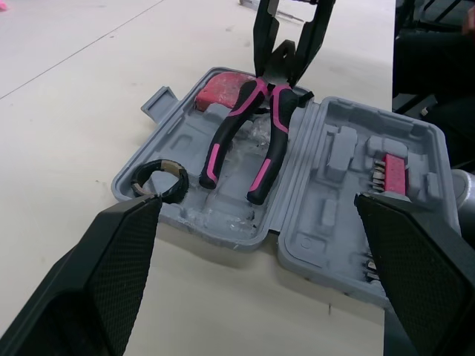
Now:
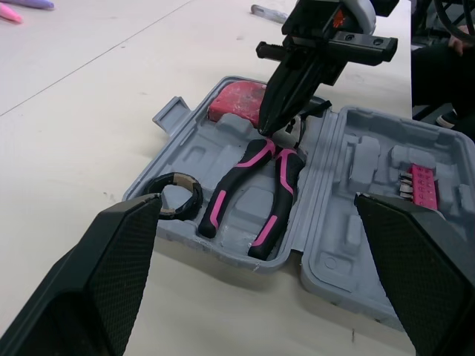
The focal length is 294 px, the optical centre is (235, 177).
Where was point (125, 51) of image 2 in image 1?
[114, 41]
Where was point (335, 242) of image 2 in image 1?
[311, 223]
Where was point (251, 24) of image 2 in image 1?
[239, 15]
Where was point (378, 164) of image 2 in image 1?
[355, 152]
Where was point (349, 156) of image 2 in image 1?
[328, 144]
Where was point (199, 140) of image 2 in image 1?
[186, 129]
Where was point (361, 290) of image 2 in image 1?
[333, 266]
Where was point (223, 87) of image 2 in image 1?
[210, 78]
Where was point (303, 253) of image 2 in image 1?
[279, 233]
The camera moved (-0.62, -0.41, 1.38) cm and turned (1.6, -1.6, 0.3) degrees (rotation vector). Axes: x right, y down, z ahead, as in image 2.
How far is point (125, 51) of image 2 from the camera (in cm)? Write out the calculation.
In image 1: (114, 41)
Lens distortion: small
Without the rotation = (114, 41) rotated by (-1.6, 1.6, -0.3) degrees = (124, 53)
Parallax in y = 53 - 51 = 2 px, too small to triangulate
Depth by eye ≈ 39.9 cm
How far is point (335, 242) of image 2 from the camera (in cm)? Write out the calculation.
In image 1: (311, 223)
Lens distortion: small
Without the rotation = (311, 223) rotated by (-1.6, 1.6, -0.3) degrees = (320, 231)
Parallax in x = 320 - 335 = -15 px
Pixels from centre = 320 - 235 = 85 px
Depth = (focal length · move right - pixels from centre · move ahead) / parallax = (294 · (-0.62) - 85 · 1.38) / (-15) = (-182.28 - 117.3) / (-15) = -299.58 / (-15) = 20.0 cm
